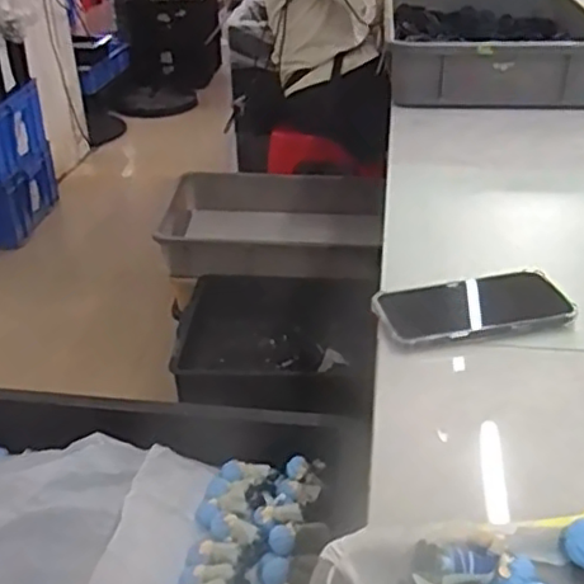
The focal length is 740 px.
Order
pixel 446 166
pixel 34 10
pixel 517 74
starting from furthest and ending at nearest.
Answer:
pixel 34 10
pixel 517 74
pixel 446 166

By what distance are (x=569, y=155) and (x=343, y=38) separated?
93.5 cm

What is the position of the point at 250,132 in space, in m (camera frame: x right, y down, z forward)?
(-0.115, -0.444, 2.057)

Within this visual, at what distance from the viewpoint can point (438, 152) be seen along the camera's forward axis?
980 millimetres

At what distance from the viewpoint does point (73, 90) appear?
273.5 cm

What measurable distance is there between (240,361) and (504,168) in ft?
2.152

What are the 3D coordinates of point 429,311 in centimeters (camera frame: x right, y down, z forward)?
(11.9, 1.7, 64.1)

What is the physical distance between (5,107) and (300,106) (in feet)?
3.287

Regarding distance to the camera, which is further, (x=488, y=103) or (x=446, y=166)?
(x=488, y=103)

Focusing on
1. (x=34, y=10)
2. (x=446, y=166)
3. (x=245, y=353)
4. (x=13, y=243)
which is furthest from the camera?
(x=13, y=243)

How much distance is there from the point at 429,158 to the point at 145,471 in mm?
530

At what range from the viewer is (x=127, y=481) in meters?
0.773

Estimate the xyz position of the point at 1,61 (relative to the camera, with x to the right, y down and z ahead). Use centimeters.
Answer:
(-87.6, -69.6, 222.6)

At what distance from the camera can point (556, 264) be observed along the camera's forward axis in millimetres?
737

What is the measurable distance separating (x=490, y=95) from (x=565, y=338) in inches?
22.89

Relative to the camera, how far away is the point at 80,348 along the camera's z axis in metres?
2.016

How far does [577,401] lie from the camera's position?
0.552 meters

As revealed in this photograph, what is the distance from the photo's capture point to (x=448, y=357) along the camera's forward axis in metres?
0.591

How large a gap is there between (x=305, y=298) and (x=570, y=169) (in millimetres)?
652

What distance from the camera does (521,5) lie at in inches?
56.02

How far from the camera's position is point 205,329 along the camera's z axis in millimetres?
1442

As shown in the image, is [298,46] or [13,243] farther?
[13,243]
